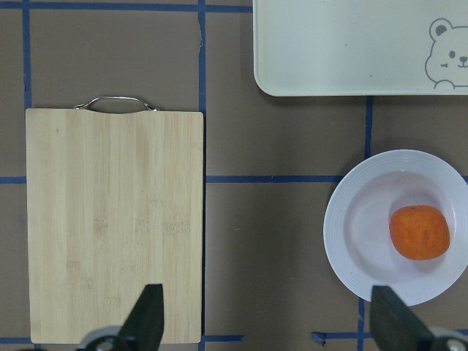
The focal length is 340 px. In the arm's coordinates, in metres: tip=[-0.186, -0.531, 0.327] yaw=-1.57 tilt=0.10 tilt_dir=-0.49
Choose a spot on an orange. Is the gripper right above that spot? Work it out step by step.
Orange: pixel (420, 234)
Spot straight below the gripper: (236, 210)
Offset right in the image ~ 0.234 m
Offset up in the image ~ -0.029 m
Image right, in the arm's axes = (cos(yaw), sin(yaw)) = (cos(-1.57), sin(-1.57)) = (0.001, -1.000)
Image up, in the arm's axes = (-sin(yaw), cos(yaw)) = (1.000, 0.001)
Move = offset right * image right + offset up * image up = 0.234 * (0.001, -1.000) + (-0.029) * (1.000, 0.001) = (-0.029, -0.234) m
Goal = tip + move = (-0.186, -0.531) + (-0.029, -0.234) = (-0.215, -0.765) m
Distance to move = sqrt((-0.029)**2 + (-0.234)**2) = 0.236 m
Lined up (within 0.02 m)? 0.236 >= 0.02, so no
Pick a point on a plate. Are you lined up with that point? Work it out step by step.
Plate: pixel (393, 179)
Spot straight below the gripper: (236, 210)
Offset right in the image ~ 0.223 m
Offset up in the image ~ 0.041 m
Image right, in the arm's axes = (cos(yaw), sin(yaw)) = (cos(-1.57), sin(-1.57)) = (0.001, -1.000)
Image up, in the arm's axes = (-sin(yaw), cos(yaw)) = (1.000, 0.001)
Move = offset right * image right + offset up * image up = 0.223 * (0.001, -1.000) + 0.041 * (1.000, 0.001) = (0.041, -0.223) m
Goal = tip + move = (-0.186, -0.531) + (0.041, -0.223) = (-0.145, -0.754) m
Distance to move = sqrt(0.041**2 + (-0.223)**2) = 0.227 m
Lined up (within 0.02 m)? 0.227 >= 0.02, so no
